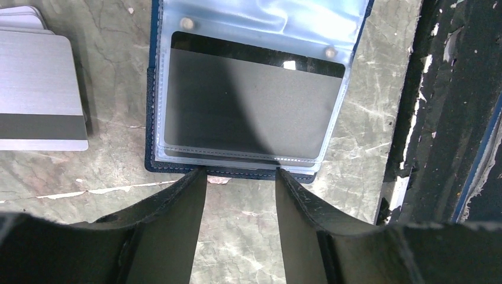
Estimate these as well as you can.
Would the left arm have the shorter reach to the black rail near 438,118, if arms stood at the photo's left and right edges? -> no
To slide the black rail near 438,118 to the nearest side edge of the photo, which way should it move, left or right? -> right
